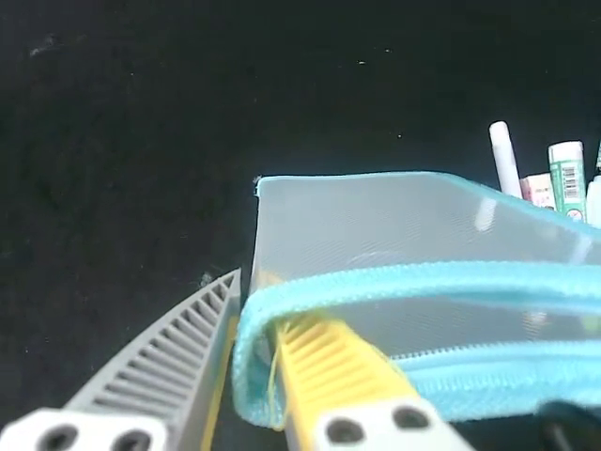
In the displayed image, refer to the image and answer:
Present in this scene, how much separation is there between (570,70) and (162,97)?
0.967 feet

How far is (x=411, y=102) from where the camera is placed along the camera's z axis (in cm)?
30.6

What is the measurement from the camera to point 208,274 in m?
0.293

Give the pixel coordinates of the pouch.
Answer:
(376, 225)

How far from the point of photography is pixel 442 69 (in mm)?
308

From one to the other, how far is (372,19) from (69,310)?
0.294 metres

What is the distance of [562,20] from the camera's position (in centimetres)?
31.4

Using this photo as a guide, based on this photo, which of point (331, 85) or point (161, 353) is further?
point (331, 85)

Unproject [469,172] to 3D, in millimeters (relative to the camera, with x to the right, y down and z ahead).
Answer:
(127, -34, 304)

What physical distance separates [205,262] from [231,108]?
11.0cm

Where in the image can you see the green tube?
(565, 179)

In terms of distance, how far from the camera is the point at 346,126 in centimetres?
30.4

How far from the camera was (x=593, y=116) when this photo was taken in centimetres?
30.9

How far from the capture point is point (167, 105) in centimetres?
30.2

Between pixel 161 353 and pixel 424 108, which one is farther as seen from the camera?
pixel 424 108

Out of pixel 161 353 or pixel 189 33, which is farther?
pixel 189 33

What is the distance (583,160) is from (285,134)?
0.214 m

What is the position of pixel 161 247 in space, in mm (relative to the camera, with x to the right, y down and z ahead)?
(-88, 19, 293)

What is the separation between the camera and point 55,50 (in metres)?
0.303
